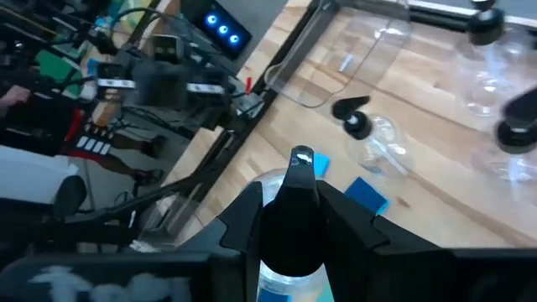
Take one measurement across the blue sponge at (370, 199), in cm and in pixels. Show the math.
Real size ≈ 6.6 cm
Endpoints: (351, 184), (384, 211)
Size in the image = √((384 - 351)² + (211 - 184)²) = 43 px
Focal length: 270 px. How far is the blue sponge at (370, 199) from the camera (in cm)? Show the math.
Depth = focal length · real size / size in the image = 270 · 6.6 / 43 = 41.4 cm
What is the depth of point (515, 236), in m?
0.325
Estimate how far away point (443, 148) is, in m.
0.401
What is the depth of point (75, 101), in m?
1.499
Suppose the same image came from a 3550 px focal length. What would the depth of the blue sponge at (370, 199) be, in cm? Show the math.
Depth = focal length · real size / size in the image = 3550 · 6.6 / 43 = 544.9 cm
